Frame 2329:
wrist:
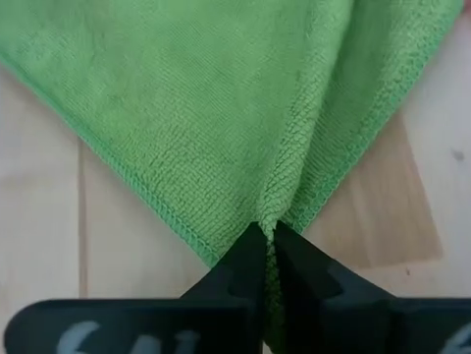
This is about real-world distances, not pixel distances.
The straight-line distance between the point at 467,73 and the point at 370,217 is 6.3 cm.
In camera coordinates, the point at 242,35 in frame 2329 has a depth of 13.2 cm.
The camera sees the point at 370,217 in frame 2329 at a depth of 10.7 cm.
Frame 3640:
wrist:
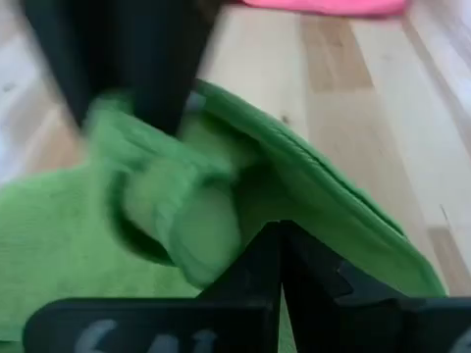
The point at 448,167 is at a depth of 14.3 cm.
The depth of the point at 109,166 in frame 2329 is 12.9 cm.
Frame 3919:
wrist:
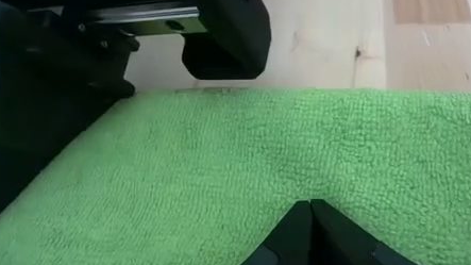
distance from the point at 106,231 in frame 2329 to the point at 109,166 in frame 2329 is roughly 2.7 cm
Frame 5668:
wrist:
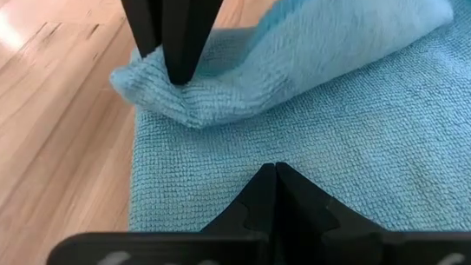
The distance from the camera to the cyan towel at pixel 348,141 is 11.2 cm.
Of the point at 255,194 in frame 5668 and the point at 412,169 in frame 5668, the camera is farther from the point at 412,169 in frame 5668.
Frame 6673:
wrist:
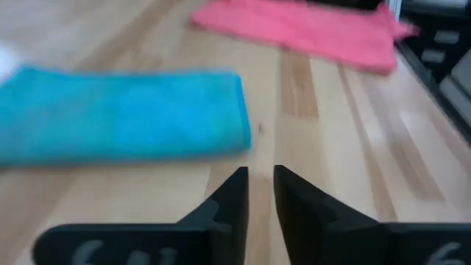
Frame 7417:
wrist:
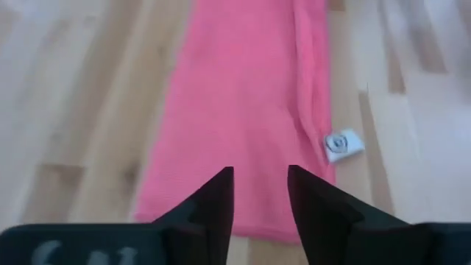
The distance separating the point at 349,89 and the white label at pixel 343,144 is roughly 5.6 cm.
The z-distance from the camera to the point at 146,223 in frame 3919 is 11.9 cm.
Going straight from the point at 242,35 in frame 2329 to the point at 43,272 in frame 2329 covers 12.4 cm.
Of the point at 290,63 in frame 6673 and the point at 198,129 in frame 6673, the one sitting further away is the point at 290,63 in frame 6673.
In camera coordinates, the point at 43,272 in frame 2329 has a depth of 12.2 cm.
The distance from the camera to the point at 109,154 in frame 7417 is 19.1 cm.
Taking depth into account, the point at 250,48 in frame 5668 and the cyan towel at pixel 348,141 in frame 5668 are 6.1 cm apart.
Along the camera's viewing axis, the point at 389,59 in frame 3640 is 20.6 cm out.
